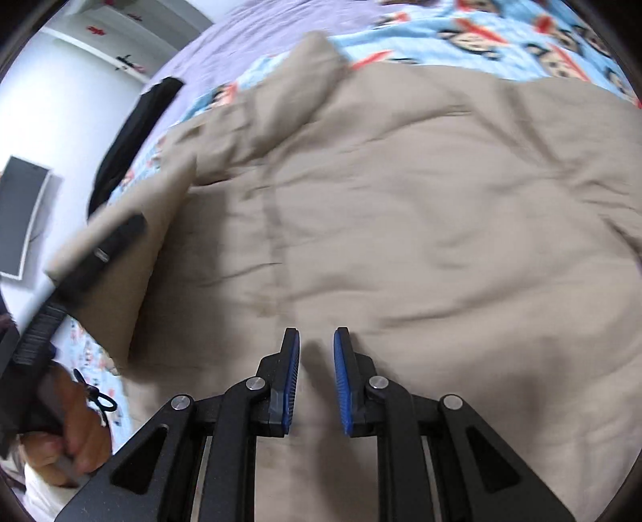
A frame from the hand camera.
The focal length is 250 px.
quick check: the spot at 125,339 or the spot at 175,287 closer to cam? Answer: The spot at 125,339
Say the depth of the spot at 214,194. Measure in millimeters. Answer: 193 millimeters
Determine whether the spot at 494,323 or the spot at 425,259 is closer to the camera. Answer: The spot at 494,323
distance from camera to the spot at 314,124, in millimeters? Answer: 166 millimeters
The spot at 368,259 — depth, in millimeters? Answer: 135 millimeters
